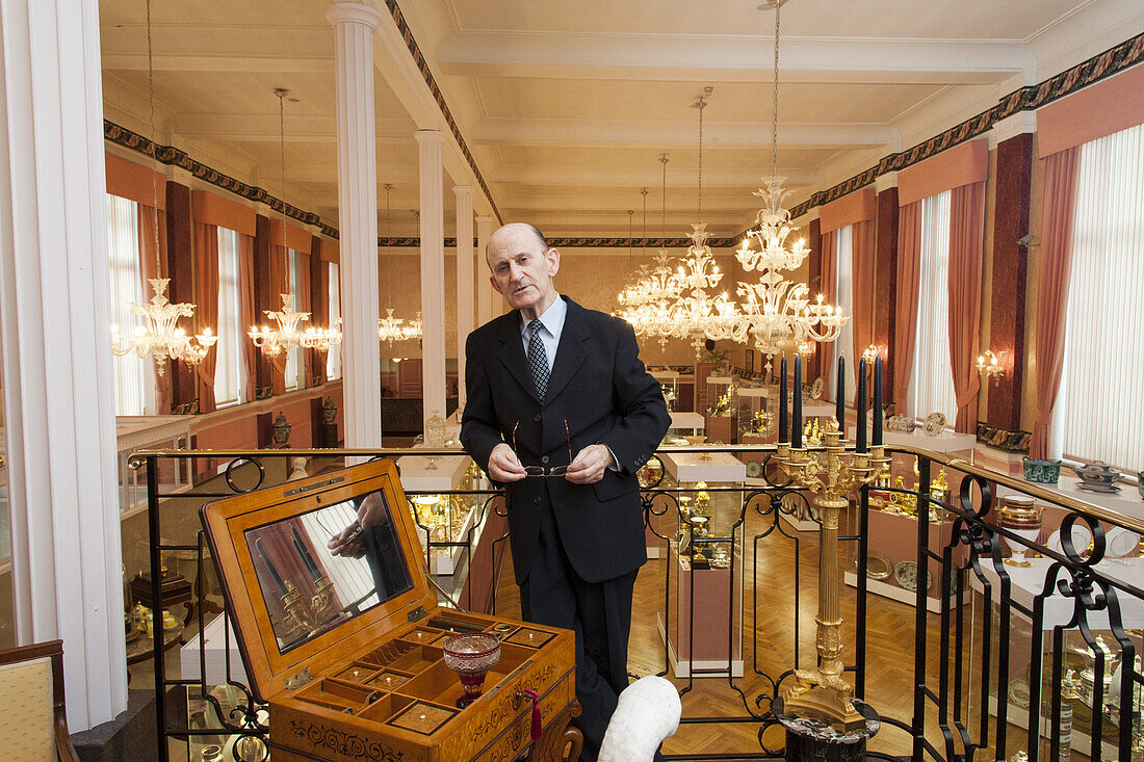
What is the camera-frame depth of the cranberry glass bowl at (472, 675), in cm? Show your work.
Edge pixels: (463, 633), (463, 707)
Actual span across the view ≈ 14.3 cm
Span in pixels = 707 - 633 = 74 px
Focal length ≈ 670 px
Depth = focal length × actual span / span in pixels = 670 × 14.3 / 74 = 129.5 cm
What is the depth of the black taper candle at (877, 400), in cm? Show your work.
Edge pixels: (878, 355), (877, 445)
Actual span across the view ≈ 28.0 cm
Span in pixels = √((878 - 877)² + (445 - 355)²) = 90 px
Depth = focal length × actual span / span in pixels = 670 × 28.0 / 90 = 208.4 cm
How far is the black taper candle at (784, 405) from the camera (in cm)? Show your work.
Edge pixels: (783, 356), (783, 444)
Actual span across the view ≈ 28.2 cm
Span in pixels = 444 - 356 = 88 px
Depth = focal length × actual span / span in pixels = 670 × 28.2 / 88 = 214.7 cm
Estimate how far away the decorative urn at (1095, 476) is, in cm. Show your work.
Edge pixels: (1076, 475), (1120, 475)
Actual span across the view ≈ 33.1 cm
Span in pixels = 1120 - 1076 = 44 px
Depth = focal length × actual span / span in pixels = 670 × 33.1 / 44 = 504.0 cm
